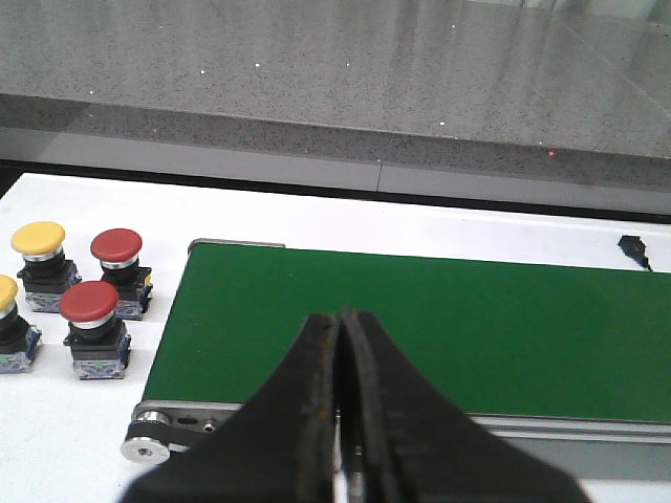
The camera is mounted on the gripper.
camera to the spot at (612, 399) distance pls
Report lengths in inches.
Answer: 13.6 inches.
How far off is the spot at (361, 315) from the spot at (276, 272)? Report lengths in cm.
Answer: 29.6 centimetres.
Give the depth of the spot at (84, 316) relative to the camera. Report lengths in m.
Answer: 0.349 metres.
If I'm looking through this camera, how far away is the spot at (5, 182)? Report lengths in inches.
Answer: 23.5 inches.
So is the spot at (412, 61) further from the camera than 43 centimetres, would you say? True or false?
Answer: True.
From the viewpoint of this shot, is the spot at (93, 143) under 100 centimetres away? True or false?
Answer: True.
